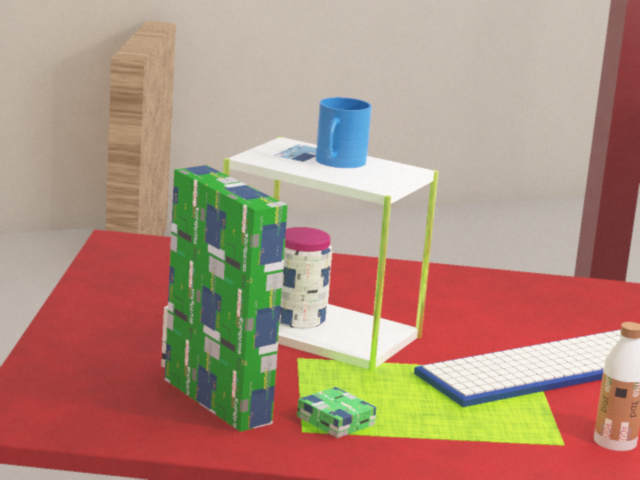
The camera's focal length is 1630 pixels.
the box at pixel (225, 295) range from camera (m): 2.26
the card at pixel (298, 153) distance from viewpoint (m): 2.60
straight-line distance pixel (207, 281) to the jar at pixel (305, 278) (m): 0.32
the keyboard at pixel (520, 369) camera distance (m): 2.52
